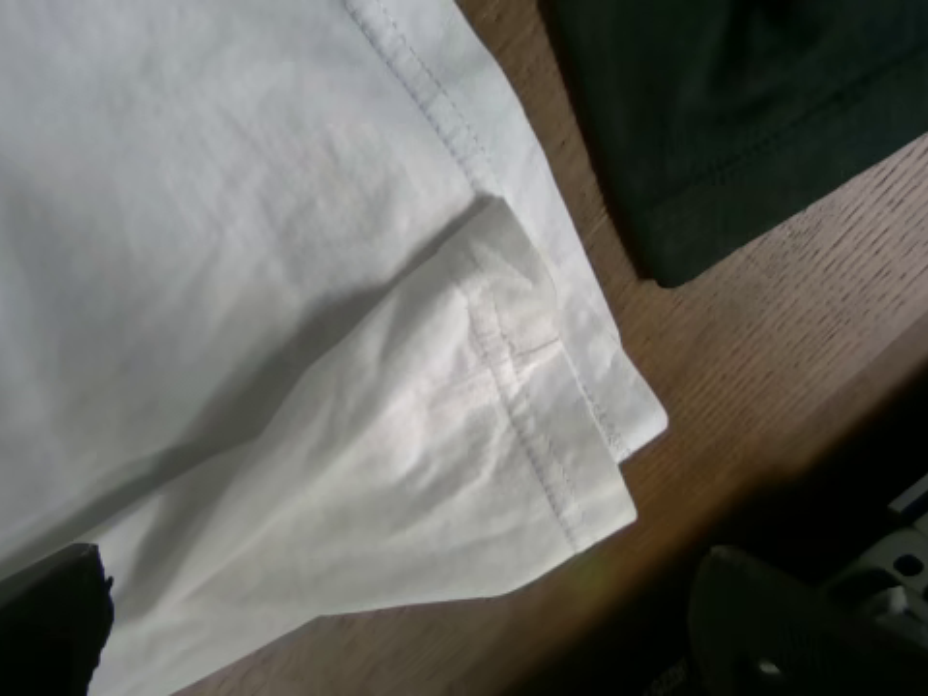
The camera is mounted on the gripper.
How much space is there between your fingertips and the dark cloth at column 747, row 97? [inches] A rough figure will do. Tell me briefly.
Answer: The dark cloth at column 747, row 97 is located 5 in from the end effector's fingertips.
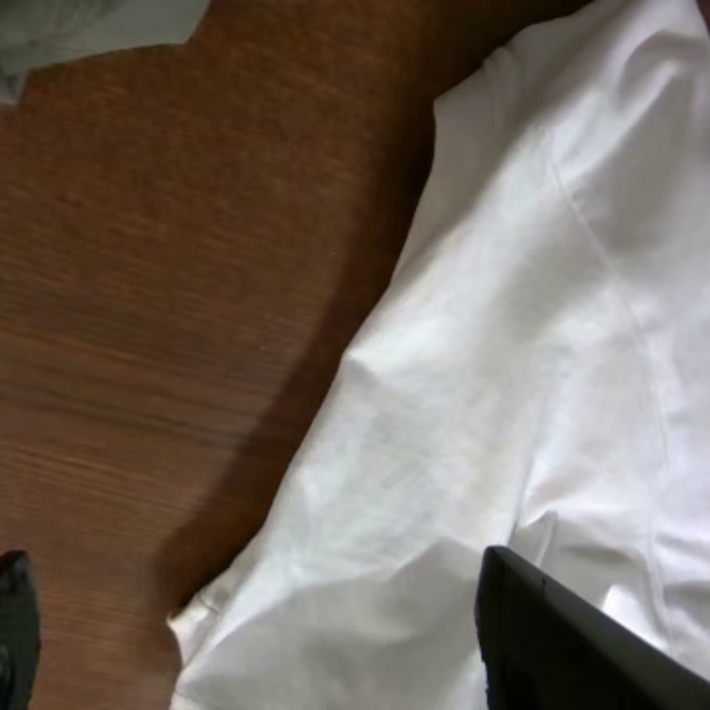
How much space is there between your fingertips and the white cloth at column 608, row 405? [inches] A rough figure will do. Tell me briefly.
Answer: The white cloth at column 608, row 405 is located 5 in from the end effector's fingertips.
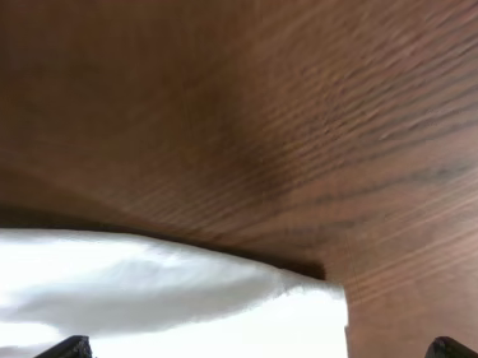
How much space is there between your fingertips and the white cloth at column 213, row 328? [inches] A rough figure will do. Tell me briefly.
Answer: The white cloth at column 213, row 328 is located 3 in from the end effector's fingertips.
